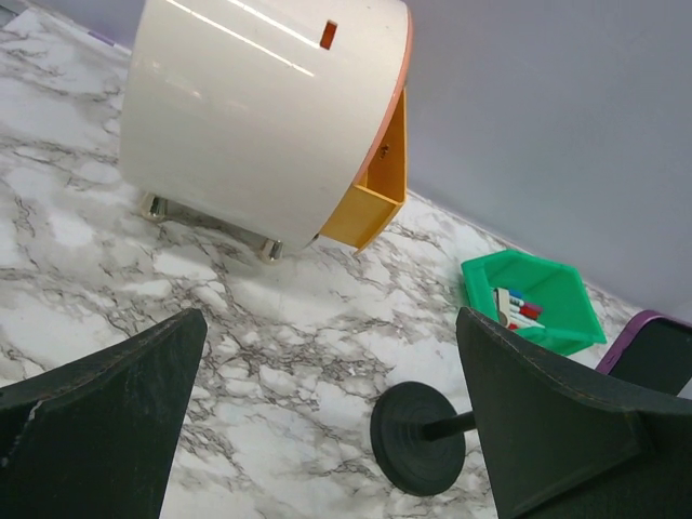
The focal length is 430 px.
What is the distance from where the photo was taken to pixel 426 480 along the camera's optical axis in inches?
16.18

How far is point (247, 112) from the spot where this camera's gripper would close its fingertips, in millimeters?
194

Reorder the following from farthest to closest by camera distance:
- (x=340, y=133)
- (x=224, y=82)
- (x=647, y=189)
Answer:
(x=647, y=189) → (x=340, y=133) → (x=224, y=82)

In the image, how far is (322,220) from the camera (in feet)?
1.146

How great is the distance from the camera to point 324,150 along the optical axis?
30.4 centimetres

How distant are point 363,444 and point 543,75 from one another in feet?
1.523

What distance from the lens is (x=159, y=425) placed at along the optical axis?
0.114 m

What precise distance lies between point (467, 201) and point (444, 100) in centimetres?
18.6

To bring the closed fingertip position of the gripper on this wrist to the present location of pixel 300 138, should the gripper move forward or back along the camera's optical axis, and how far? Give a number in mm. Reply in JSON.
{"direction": "forward", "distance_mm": 149}

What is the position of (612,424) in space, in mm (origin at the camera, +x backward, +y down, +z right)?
(-62, 24, 39)

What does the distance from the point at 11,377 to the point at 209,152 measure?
0.720 feet

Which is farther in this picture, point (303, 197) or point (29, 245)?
point (29, 245)

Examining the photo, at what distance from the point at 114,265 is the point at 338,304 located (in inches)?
9.05

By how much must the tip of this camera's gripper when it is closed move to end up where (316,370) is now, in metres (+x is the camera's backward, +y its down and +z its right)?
(-0.279, 0.088, -0.027)

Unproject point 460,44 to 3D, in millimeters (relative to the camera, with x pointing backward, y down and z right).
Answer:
(-483, -253, 127)

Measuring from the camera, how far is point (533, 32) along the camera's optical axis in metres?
0.463

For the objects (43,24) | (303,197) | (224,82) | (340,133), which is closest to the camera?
(224,82)

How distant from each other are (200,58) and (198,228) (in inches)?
8.18

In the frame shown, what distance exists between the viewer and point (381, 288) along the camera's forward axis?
20.70 inches

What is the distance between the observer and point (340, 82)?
0.945 ft

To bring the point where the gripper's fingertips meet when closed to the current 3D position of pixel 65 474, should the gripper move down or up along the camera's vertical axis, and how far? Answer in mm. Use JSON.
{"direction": "down", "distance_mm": 19}

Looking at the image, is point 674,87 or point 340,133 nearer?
point 340,133

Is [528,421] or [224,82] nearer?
[528,421]

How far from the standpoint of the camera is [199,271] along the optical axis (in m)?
0.420

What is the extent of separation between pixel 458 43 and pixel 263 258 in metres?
0.331

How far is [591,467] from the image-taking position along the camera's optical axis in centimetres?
6.8

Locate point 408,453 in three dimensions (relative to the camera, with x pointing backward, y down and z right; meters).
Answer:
(-0.414, 0.185, 0.057)
